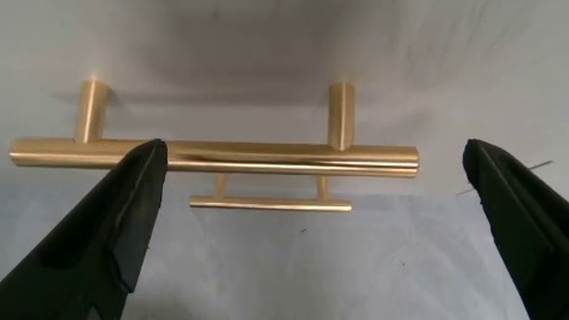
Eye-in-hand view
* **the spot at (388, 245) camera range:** 55.7 cm
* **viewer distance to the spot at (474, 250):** 54.7 cm
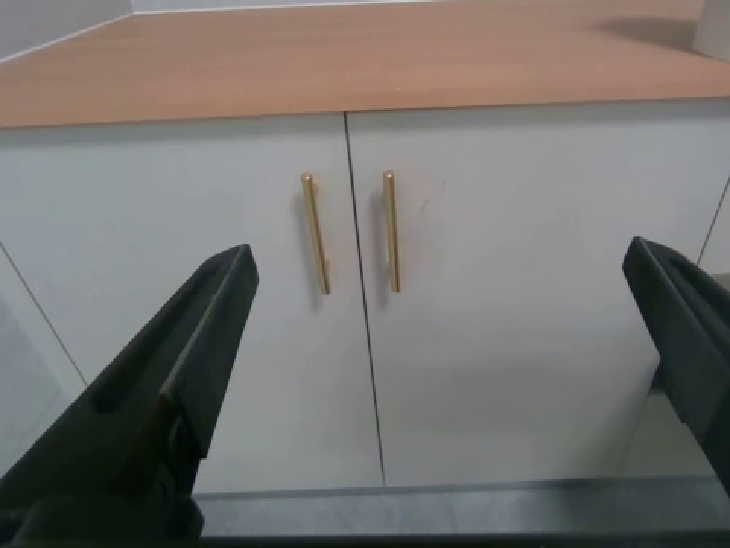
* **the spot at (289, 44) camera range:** 66.1 cm
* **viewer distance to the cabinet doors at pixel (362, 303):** 61.8 cm
